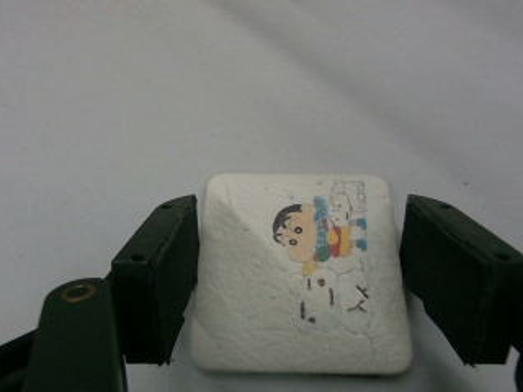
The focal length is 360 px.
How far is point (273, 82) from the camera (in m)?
0.139
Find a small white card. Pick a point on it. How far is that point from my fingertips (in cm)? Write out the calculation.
Where the fingertips would meet: pixel (297, 216), depth ≈ 11.2 cm
Small white card: pixel (299, 312), depth ≈ 9.7 cm
Forward = object depth − fingertip depth = 9.7 − 11.2 = -1.5 cm
Right of the fingertips ≈ 0.0 cm
Down from the fingertips ≈ 2.6 cm
Distance = √(forward² + right² + down²) = √((-1.5)² + 0.0² + 2.6²) = 3.0 cm
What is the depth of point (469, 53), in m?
0.144
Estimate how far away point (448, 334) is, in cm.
7.4
